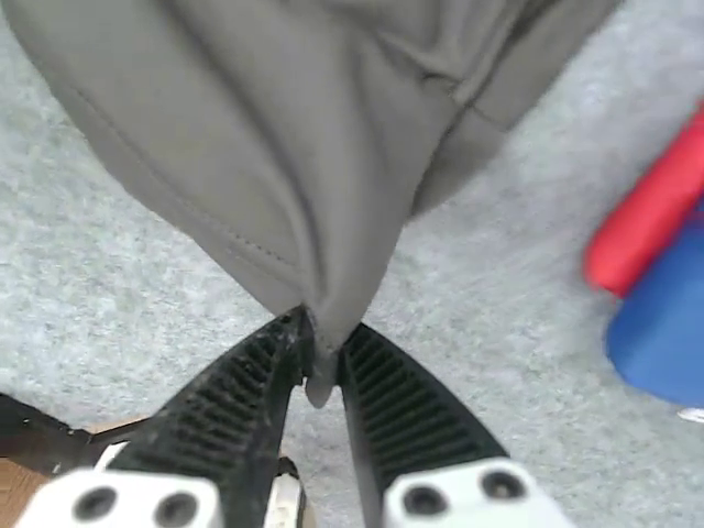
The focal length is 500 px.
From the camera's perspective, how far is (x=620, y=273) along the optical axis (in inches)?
6.26

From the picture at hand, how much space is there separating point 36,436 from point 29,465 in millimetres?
26

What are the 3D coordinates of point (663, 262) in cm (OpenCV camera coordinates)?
(9.2, 0.1, 14.4)

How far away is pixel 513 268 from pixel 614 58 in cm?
7.5

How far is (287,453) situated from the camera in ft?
0.78

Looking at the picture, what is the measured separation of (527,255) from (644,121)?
56 mm

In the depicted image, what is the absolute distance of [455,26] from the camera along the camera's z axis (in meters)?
0.14

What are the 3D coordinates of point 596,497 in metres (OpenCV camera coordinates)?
(0.122, 0.115, 0.242)

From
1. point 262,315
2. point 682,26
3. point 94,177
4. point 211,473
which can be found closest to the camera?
point 211,473

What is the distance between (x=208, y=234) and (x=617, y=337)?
13.5 cm

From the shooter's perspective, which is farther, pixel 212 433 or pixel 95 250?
pixel 95 250

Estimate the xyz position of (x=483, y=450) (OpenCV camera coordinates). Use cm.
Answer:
(2.3, 3.2, 8.5)

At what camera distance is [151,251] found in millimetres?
190

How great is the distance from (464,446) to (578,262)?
11.9 cm

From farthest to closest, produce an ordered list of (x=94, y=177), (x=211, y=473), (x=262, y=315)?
(x=262, y=315)
(x=94, y=177)
(x=211, y=473)

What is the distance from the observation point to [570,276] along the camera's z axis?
185 millimetres

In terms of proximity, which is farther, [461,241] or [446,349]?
[446,349]

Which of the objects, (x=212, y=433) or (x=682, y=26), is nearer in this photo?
(x=212, y=433)

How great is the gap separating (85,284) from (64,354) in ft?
0.13

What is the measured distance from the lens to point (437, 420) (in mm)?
92

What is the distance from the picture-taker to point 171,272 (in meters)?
0.19

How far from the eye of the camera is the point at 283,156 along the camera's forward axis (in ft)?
0.50

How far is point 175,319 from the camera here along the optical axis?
20.5 centimetres
